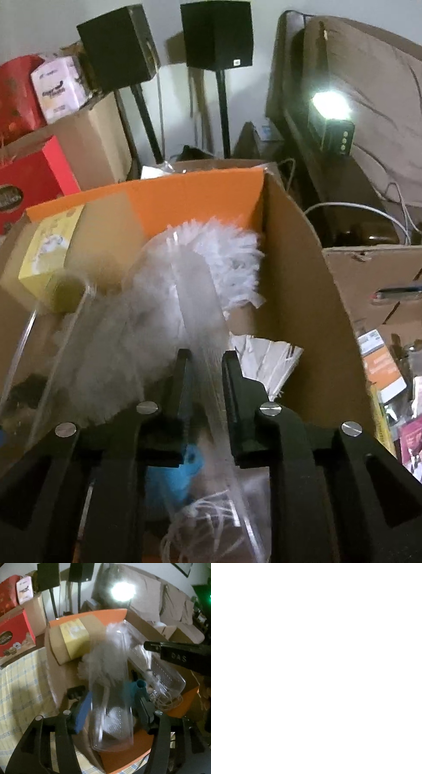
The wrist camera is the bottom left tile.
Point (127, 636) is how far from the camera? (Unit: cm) About 25.3 cm
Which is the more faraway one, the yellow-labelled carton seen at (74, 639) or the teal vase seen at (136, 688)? The yellow-labelled carton
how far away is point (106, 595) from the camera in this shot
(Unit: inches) About 26.5 in
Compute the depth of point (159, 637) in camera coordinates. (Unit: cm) About 22.4 cm
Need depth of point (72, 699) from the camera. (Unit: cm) About 17.7 cm
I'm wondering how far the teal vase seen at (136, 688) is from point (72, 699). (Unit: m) About 0.119 m
